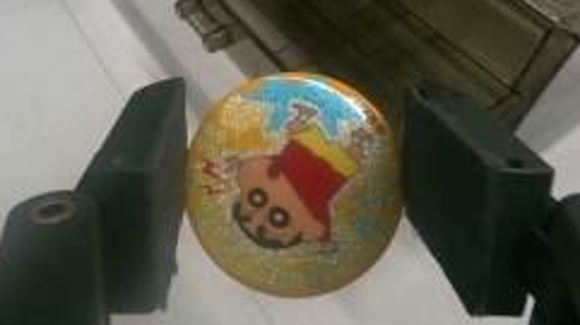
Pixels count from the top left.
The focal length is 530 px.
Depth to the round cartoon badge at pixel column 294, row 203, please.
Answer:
About 8.4 cm
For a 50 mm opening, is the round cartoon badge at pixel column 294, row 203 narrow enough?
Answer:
Yes
